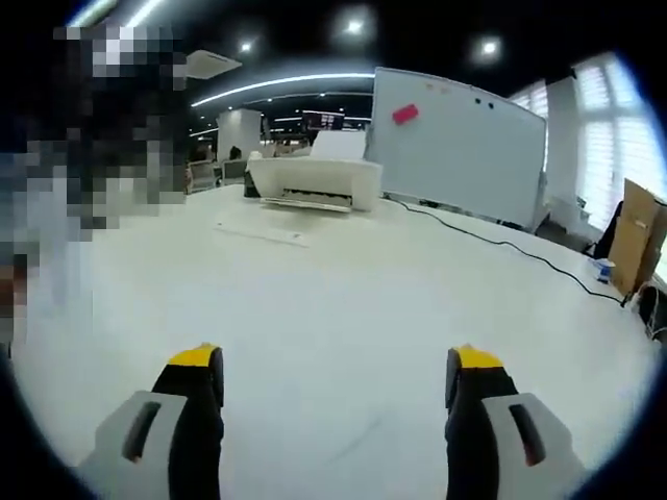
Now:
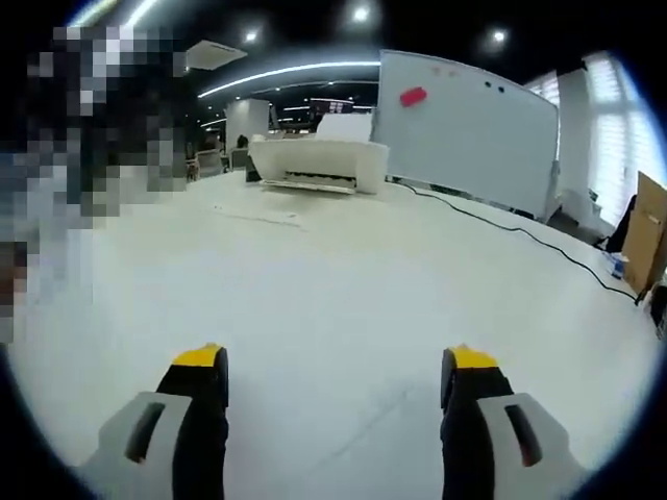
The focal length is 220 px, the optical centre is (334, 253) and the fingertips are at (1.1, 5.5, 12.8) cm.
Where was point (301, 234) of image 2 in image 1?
[300, 251]
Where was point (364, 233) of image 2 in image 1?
[363, 253]
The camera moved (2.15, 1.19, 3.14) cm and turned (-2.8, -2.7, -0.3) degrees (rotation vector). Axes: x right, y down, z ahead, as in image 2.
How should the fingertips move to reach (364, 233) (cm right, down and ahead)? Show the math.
Same point in image 1: (363, 253)
Lens distortion: small
Without the rotation = (363, 253) rotated by (2.8, 2.7, 0.3) degrees = (374, 242)
Disparity in x = 374 - 364 = 10 px
Pixels from centre = 374 - 334 = 40 px
Depth = (focal length * move right - pixels from centre * move ahead) / disparity = (220 * 2.15 - 40 * 3.14) / 10 = (473 - 125.6) / 10 = 347.4 / 10 = 34.7 cm
Right of the camera = (x - centre x) * depth / focal length = (364 - 334) * 34.7 / 220 = 4.7 cm
Down from the camera = (y - centre y) * depth / focal length = (233 - 253) * 34.7 / 220 = -3.2 cm
Offset = (right, down, depth) - fingertips = (4.7, -3.2, 34.7) - (1.1, 5.5, 12.8) = (3.6, -8.7, 21.9) cm
Between the fingers? no
